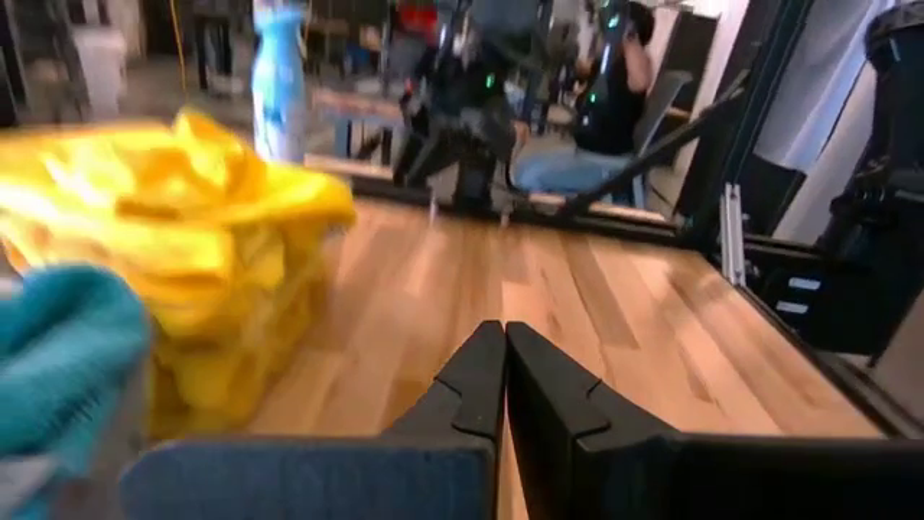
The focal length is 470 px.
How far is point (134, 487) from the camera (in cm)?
3.5
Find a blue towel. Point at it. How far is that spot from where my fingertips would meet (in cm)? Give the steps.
Where the fingertips would meet: at (509, 346), depth ~ 11.0 cm
Blue towel: at (75, 324), depth ~ 18.4 cm
Forward = object depth - fingertip depth = 18.4 - 11.0 = 7.4 cm
Right of the fingertips ~ -16.5 cm
Down from the fingertips ~ 0.5 cm
Total distance = sqrt(forward**2 + right**2 + down**2) = sqrt(7.4**2 + (-16.5)**2 + 0.5**2) = 18.1 cm
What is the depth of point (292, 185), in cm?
32.7
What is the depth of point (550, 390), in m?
0.071
